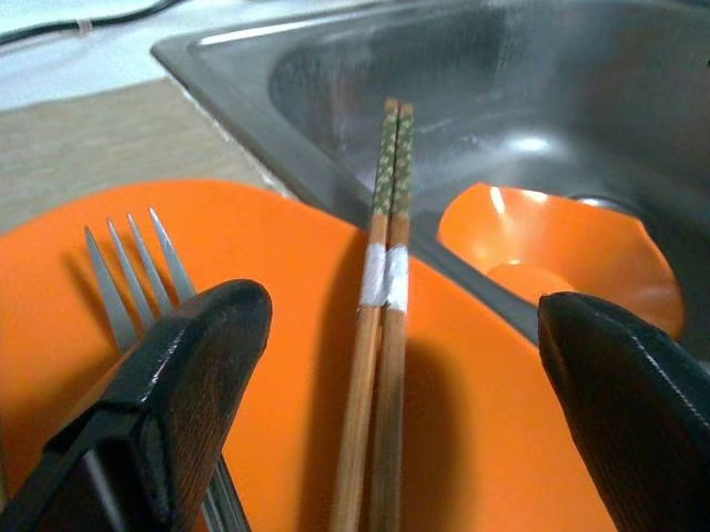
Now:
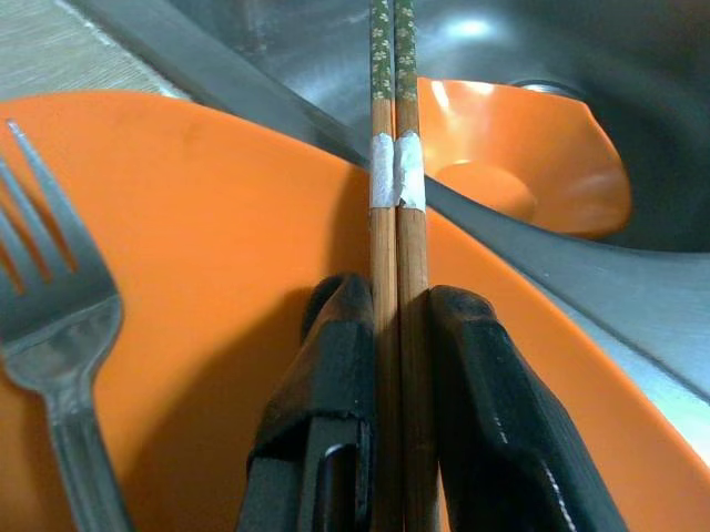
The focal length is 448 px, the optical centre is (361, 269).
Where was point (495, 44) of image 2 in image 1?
[554, 160]
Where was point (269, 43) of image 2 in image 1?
[348, 144]
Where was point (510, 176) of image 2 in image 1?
[562, 281]
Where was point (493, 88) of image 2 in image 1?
[547, 198]
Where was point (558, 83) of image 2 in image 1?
[615, 199]
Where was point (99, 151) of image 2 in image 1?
[214, 219]
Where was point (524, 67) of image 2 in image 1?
[582, 181]
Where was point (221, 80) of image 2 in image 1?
[310, 173]
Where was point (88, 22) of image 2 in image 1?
[215, 122]
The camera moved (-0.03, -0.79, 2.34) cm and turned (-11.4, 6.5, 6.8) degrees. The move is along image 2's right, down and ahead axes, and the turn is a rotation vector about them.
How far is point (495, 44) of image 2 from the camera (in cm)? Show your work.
In image 1: (554, 160)
Lens distortion: small
Corrected for the turn = (554, 160) rotated by (11.4, -6.5, -6.8) degrees = (488, 46)
Parallax in x = 488 - 495 = -7 px, too small to triangulate
Depth ~ 52.2 cm
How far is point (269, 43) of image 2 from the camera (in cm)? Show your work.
In image 1: (348, 144)
Lens distortion: small
Corrected for the turn = (348, 144) rotated by (11.4, -6.5, -6.8) degrees = (272, 45)
Parallax in x = 272 - 269 = 3 px, too small to triangulate
Depth ~ 36.6 cm
